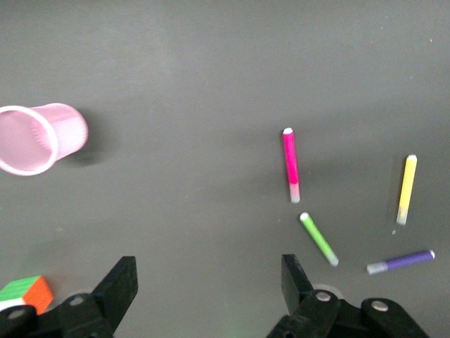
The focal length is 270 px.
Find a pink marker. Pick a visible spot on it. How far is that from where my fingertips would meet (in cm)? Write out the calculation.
Where the fingertips would meet: at (210, 275), depth: about 16.4 cm
Pink marker: at (288, 133), depth: about 44.4 cm
Forward = object depth - fingertip depth = 44.4 - 16.4 = 28.0 cm
Right of the fingertips: about 11.0 cm
Down from the fingertips: about -12.5 cm
Distance = sqrt(forward^2 + right^2 + down^2) = sqrt(28.0^2 + 11.0^2 + (-12.5)^2) = 32.6 cm
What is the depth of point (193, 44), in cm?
40.4
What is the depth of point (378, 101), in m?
0.442
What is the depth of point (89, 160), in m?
0.452
